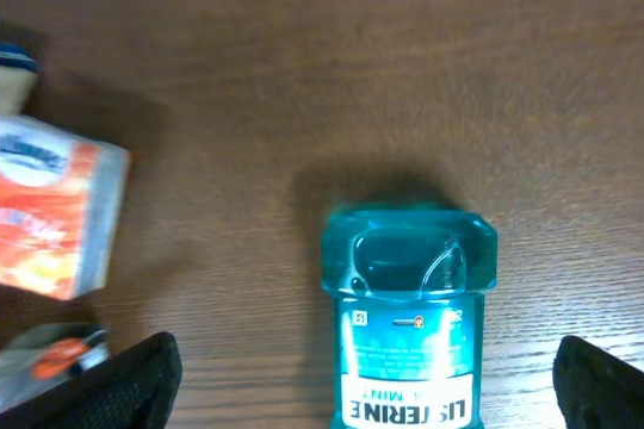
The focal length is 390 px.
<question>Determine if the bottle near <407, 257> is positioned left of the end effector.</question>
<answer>No.</answer>
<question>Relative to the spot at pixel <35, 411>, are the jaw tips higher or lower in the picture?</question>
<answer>The jaw tips are higher in the picture.</answer>
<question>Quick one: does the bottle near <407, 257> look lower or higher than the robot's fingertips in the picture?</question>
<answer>The bottle near <407, 257> is higher in the picture.</answer>
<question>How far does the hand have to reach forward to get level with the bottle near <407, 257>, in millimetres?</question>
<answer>About 65 millimetres, forward only.</answer>
